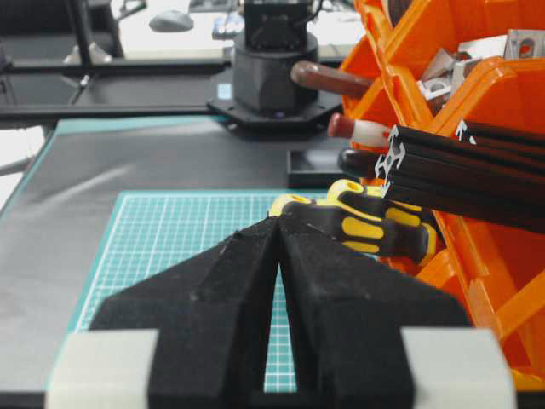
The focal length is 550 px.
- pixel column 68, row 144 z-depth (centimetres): 63
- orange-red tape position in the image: orange-red tape not found
